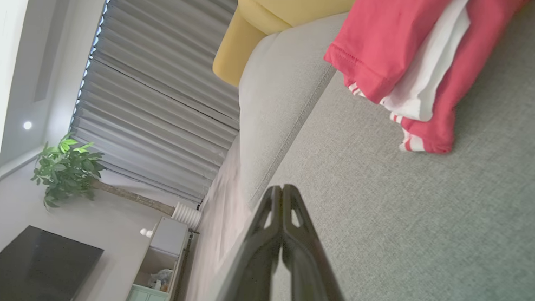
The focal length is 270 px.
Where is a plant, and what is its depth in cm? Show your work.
Position in the image: (67, 170)
Edge pixels: (55, 145), (81, 195)
Size in the image = √((81 − 55)² + (195 − 145)²) = 56 px
Physical size ≈ 62.8 cm
Distance from the camera = focal length × physical size ÷ size in the image = 270 × 62.8 ÷ 56 = 302.8 cm
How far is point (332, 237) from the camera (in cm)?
22.1
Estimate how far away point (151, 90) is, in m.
3.374
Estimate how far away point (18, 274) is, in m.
1.995
